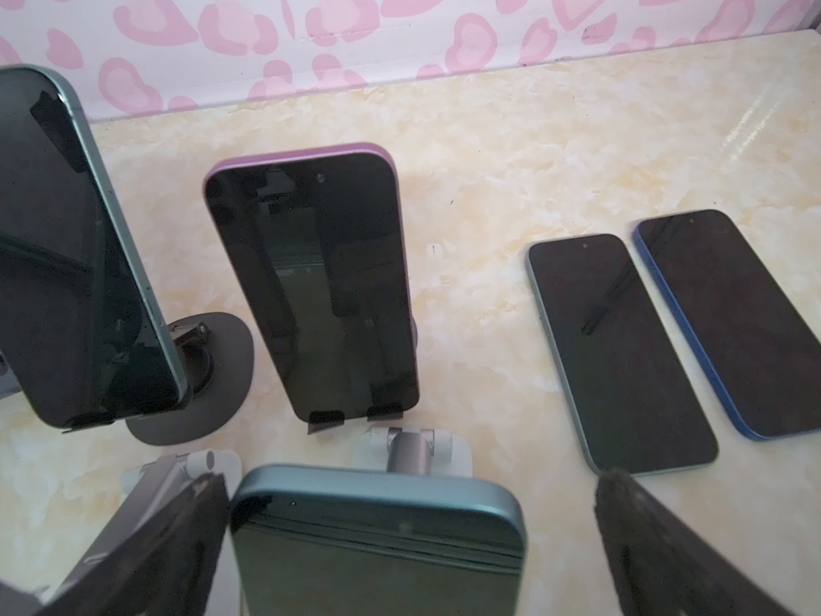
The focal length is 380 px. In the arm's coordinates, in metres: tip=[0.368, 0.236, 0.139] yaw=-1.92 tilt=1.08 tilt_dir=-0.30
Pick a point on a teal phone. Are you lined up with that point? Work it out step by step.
Teal phone: at (374, 537)
Where the gripper would land if lowered vertically: (404, 495)
Gap right in the image ≈ -0.007 m
Gap up in the image ≈ -0.008 m
Image right, in the arm's axes = (cos(yaw), sin(yaw)) = (cos(-1.92), sin(-1.92)) = (-0.342, -0.940)
Image up, in the arm's axes = (-sin(yaw), cos(yaw)) = (0.940, -0.342)
Move = gap right * image right + gap up * image up = -0.007 * (-0.342, -0.940) + (-0.008) * (0.940, -0.342) = (-0.005, 0.009) m
Target = tip + move = (0.368, 0.236) + (-0.005, 0.009) = (0.363, 0.245) m
Length of the move = sqrt((-0.005)^2 + 0.009^2) = 0.010 m
Lined up (within 0.02 m)? 0.010 < 0.02, so yes
